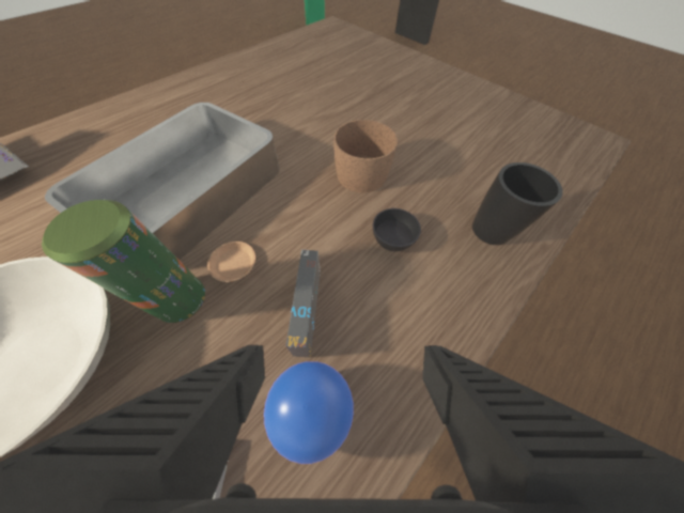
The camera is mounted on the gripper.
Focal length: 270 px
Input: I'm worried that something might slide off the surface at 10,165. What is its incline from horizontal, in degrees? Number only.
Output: 62
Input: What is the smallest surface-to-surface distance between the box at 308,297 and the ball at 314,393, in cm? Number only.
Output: 1.0
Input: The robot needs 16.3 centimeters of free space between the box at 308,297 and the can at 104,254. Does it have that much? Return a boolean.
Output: false
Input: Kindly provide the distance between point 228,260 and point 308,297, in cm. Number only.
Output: 13.0
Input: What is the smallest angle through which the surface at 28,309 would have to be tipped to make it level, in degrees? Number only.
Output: 35
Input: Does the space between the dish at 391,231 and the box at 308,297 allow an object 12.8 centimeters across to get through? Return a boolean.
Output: false
